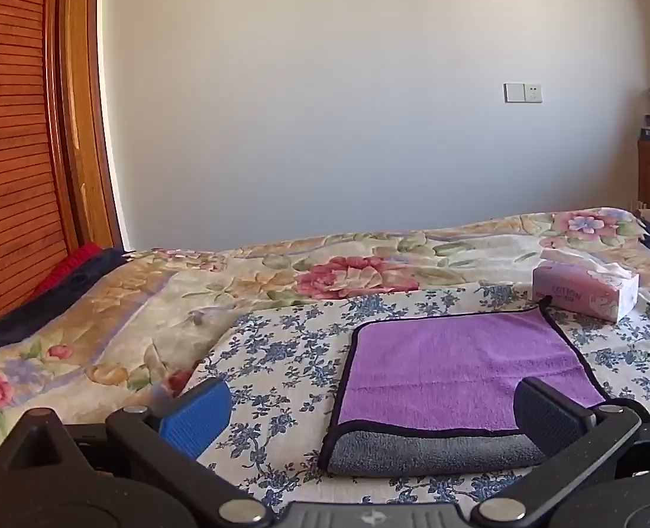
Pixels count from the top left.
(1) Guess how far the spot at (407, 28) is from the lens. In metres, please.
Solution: 1.664 m.
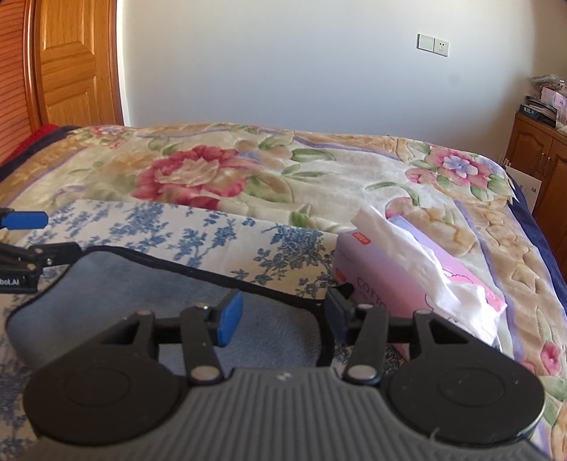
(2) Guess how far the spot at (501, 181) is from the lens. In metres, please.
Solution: 0.516 m.
